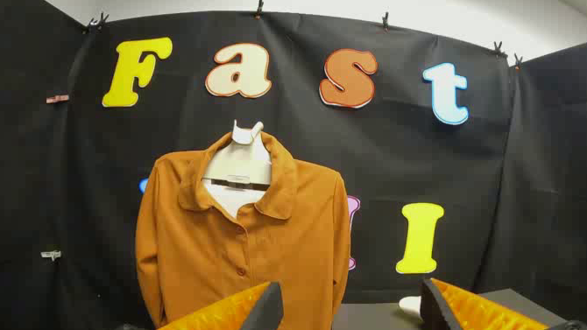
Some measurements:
**Question:** Checking: how far is the spot at pixel (482, 196) from the white dress-form torso at (238, 166)?
**Answer:** The segment joining the spot at pixel (482, 196) and the white dress-form torso at (238, 166) has a length of 94.9 cm.

**Question:** Please determine how far apart the spot at pixel (188, 203) and the spot at pixel (232, 197) are.
**Answer:** The spot at pixel (232, 197) lies at a distance from the spot at pixel (188, 203) of about 9.0 cm.

**Question:** Using depth, how far is the spot at pixel (181, 15) from the spot at pixel (205, 171)?
**Answer:** Going straight from the spot at pixel (181, 15) to the spot at pixel (205, 171) covers 90.4 cm.

**Question:** camera to the spot at pixel (232, 197) distance pls
**Answer:** The z-distance from the camera to the spot at pixel (232, 197) is 54.3 cm.

**Question:** Which is the far one, the spot at pixel (117, 140) or the white dress-form torso at (238, 166)?
**Answer:** Out of the spot at pixel (117, 140) and the white dress-form torso at (238, 166), the one further from the camera is the spot at pixel (117, 140).

**Question:** Need depth of the spot at pixel (188, 203) from the camera.
**Answer:** By my estimate, the spot at pixel (188, 203) is 53.1 cm from the camera.

